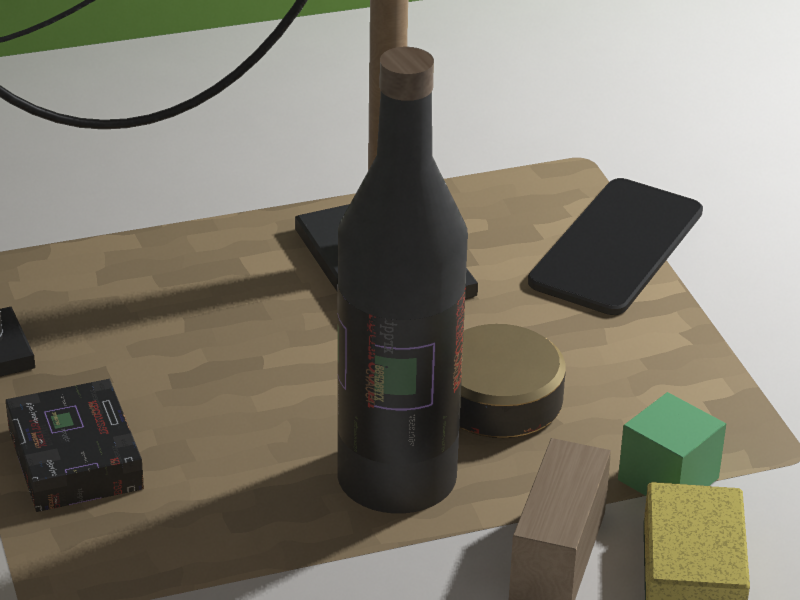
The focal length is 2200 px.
* **estimated 3D distance, the bottle at pixel (401, 308) to the can at pixel (509, 381):** 0.17 m
* **camera range to the can at pixel (509, 381):** 1.42 m
* **range to the bottle at pixel (401, 308):** 1.27 m
* **distance the spot at pixel (108, 531) to the spot at pixel (428, 143):** 0.32 m
* **camera range to the phone at pixel (615, 246):** 1.59 m
* **distance from camera to the block at pixel (559, 522):** 1.28 m
